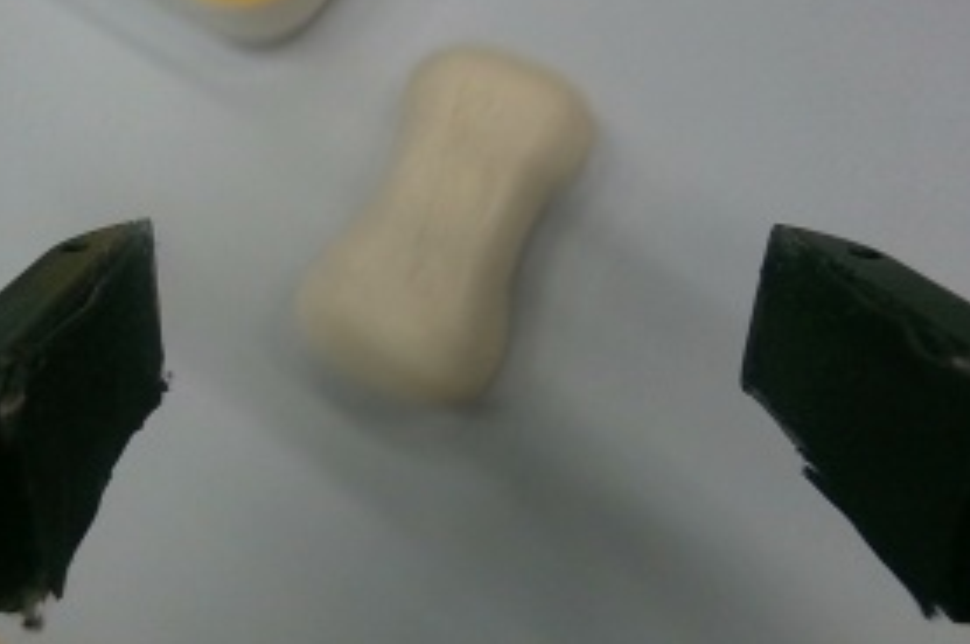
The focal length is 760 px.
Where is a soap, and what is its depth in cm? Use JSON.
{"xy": [449, 225], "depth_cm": 17.5}
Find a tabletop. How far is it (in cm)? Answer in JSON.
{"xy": [772, 22], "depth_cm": 22.8}
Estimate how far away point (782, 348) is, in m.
0.088
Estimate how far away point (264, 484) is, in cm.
18.9
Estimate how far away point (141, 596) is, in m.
0.181
